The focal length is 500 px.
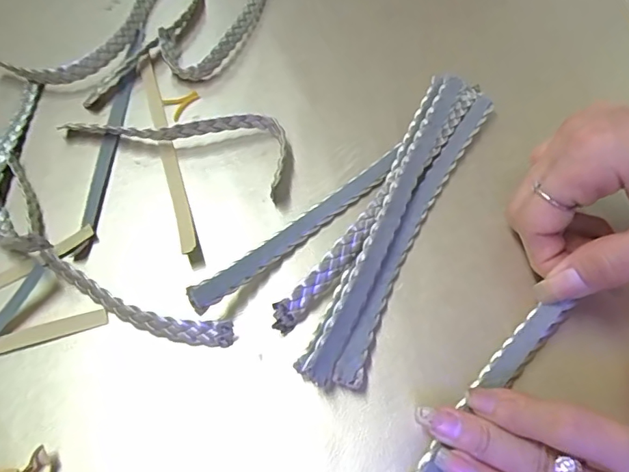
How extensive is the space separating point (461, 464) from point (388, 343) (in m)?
0.059

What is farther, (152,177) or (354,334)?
(152,177)

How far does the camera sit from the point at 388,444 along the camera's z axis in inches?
8.08

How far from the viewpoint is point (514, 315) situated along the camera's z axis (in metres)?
0.233

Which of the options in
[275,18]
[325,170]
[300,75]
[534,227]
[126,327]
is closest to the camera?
[534,227]

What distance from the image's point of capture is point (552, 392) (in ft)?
0.708

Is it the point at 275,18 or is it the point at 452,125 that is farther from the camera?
the point at 275,18

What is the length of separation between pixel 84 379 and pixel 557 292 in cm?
21.8

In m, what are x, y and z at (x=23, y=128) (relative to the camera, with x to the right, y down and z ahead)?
(-0.184, -0.067, 0.312)

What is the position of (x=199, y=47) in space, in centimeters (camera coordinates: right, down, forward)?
(-8.2, -13.5, 35.4)

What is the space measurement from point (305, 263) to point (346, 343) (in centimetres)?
5.6

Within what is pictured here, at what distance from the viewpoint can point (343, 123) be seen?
304mm

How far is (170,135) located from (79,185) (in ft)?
0.199

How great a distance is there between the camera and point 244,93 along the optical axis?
0.323 meters

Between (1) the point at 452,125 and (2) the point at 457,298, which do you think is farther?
(1) the point at 452,125

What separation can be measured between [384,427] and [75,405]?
138mm

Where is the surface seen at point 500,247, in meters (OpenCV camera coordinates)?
(0.095, 0.006, 0.253)

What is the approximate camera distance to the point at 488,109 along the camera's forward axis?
11.54 inches

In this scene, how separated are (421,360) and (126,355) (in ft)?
0.454

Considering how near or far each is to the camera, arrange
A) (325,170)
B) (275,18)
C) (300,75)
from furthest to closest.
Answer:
(275,18) > (300,75) > (325,170)

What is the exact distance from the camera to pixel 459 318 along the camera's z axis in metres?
0.234

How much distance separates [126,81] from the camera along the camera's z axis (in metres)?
0.335

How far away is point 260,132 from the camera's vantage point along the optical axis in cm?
30.1
